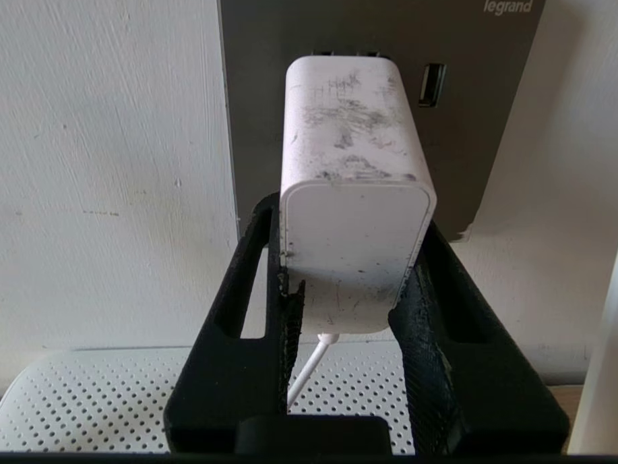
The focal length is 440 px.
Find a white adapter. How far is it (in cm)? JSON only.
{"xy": [358, 199], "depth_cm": 8.5}
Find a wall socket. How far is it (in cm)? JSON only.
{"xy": [451, 27], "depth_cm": 11.9}
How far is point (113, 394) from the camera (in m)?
0.187
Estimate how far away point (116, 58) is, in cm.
12.8
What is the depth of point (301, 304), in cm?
10.3
